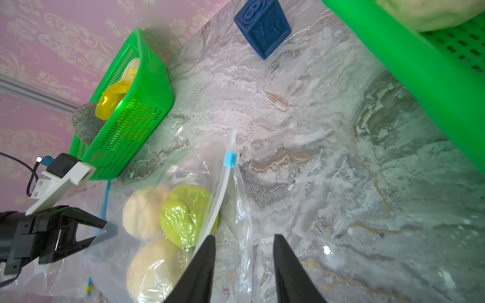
- Suppose a grasp at the current spot misses the green fruit at x=184, y=207. Seen from the camera, which side of the empty grasp is the green fruit at x=184, y=207 on, right or left?
- left
- If only the right half of the picture were kept, would the part of the green basket at x=145, y=104 be cropped out?
- yes
